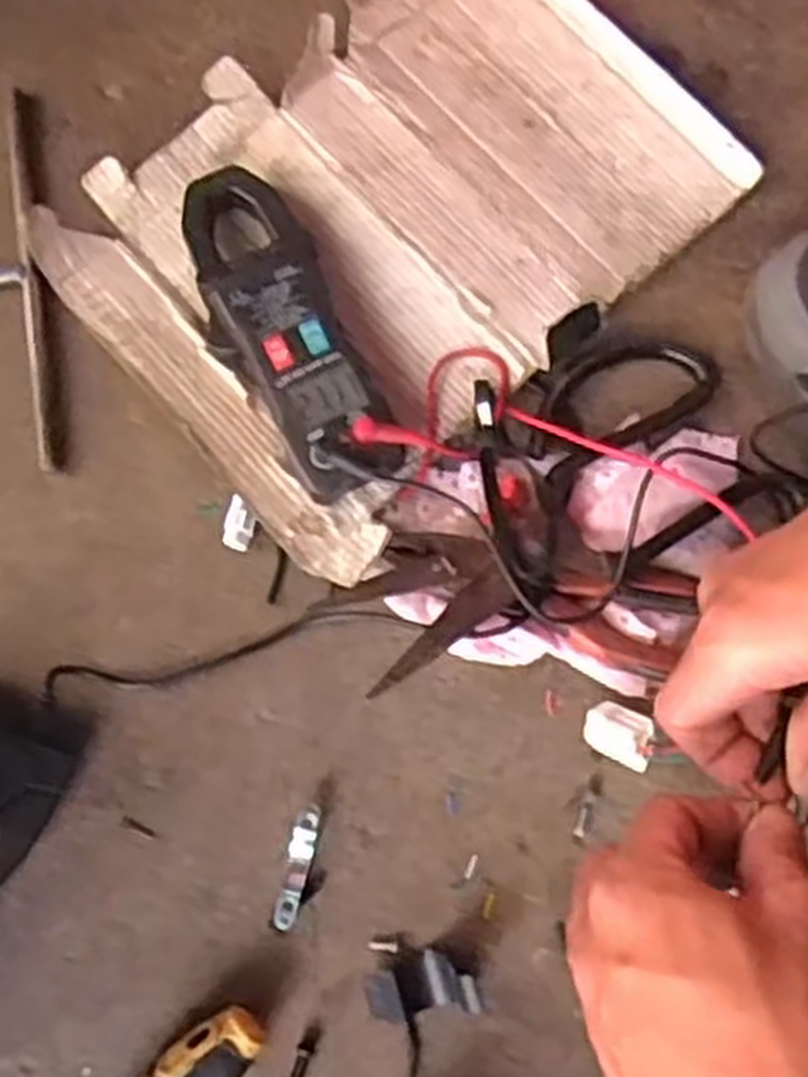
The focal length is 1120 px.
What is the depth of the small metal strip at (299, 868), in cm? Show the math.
Endpoints: (312, 804), (283, 933)
Physical size ≈ 5.7 cm
Apparent size = √((312 - 283)² + (933 - 804)²) = 132 px
Distance from the camera = focal length · physical size / apparent size = 1120 · 5.7 / 132 = 48.4 cm
